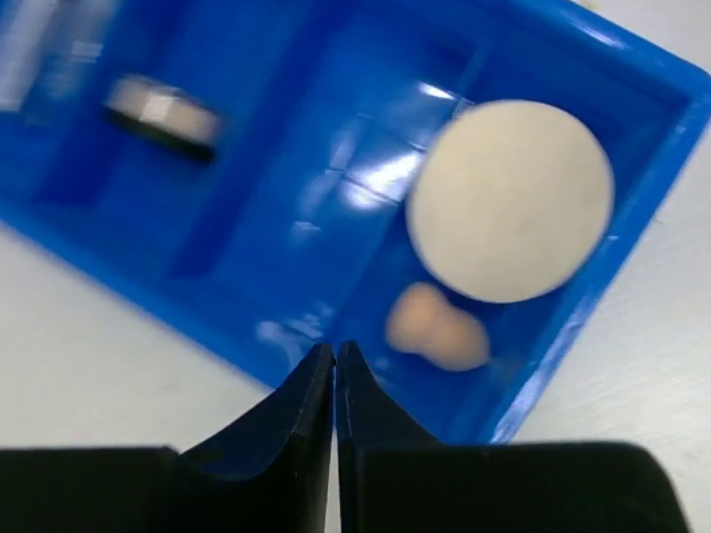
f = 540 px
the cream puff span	5.4 cm.
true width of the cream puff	2.9 cm.
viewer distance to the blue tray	20.0 cm.
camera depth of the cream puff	26.7 cm.
